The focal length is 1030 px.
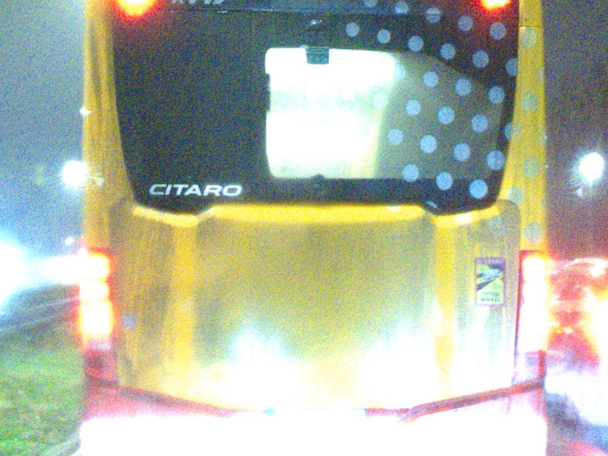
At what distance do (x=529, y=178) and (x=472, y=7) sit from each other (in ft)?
2.94

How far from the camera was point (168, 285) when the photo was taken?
17.6 ft

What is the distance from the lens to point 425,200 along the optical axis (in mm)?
5421

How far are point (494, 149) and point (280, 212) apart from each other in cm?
117

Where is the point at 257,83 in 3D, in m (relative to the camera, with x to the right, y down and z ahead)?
(-0.24, -0.71, 5.37)

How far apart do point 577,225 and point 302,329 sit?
1.51 metres

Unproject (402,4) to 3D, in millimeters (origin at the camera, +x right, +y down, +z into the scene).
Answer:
(514, -1112, 5394)

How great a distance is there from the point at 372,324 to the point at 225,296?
2.53 ft

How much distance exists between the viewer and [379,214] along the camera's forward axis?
17.5 feet

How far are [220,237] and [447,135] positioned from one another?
129cm

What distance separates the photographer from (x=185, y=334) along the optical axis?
17.5 ft

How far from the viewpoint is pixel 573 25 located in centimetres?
538

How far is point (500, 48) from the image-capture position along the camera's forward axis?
5.36m

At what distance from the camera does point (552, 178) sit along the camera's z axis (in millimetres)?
5385

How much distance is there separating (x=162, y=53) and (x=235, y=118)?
1.63ft

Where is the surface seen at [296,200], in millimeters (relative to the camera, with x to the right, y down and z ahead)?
(-42, -134, 5371)

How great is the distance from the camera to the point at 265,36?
17.6 ft

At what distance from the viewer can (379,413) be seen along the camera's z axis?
5340 millimetres
